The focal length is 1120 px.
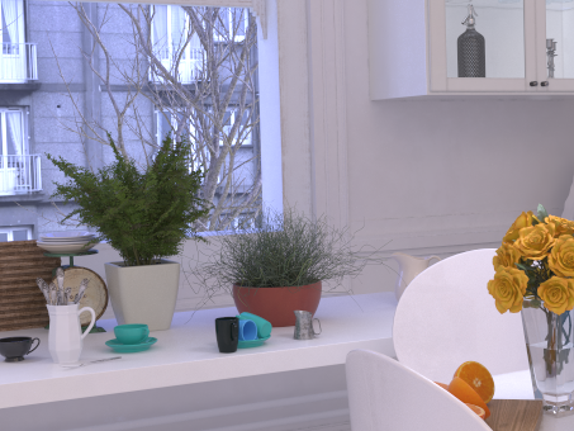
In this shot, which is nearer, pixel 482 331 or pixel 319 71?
pixel 482 331

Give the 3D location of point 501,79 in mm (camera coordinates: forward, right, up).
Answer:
(3547, 685, 437)

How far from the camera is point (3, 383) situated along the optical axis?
238 centimetres

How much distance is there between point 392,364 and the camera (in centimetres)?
130

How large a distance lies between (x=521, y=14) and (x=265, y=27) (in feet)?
2.81

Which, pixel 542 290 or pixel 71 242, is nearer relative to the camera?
pixel 542 290

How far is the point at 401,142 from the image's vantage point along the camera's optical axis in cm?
386

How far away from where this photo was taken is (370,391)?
1.36 meters

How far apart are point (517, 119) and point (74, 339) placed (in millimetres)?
2073

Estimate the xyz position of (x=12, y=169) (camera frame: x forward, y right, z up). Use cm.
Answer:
(666, -157, 27)

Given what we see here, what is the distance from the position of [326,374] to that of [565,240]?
2080 millimetres

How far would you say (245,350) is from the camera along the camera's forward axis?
263cm

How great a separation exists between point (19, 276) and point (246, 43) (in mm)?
2018

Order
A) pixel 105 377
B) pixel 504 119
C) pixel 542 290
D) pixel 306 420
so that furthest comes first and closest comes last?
pixel 504 119, pixel 306 420, pixel 105 377, pixel 542 290

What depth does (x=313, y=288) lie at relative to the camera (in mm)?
2952

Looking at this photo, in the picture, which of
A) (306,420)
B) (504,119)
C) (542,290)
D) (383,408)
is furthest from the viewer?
(504,119)

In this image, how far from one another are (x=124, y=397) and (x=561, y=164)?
1.80 meters

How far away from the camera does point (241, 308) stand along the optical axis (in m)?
2.97

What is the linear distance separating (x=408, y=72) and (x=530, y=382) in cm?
163

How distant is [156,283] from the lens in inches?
116

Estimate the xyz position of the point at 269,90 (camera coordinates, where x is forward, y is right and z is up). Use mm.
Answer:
(3798, -58, 420)

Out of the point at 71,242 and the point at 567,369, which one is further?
the point at 71,242

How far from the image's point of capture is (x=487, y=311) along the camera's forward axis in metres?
2.54
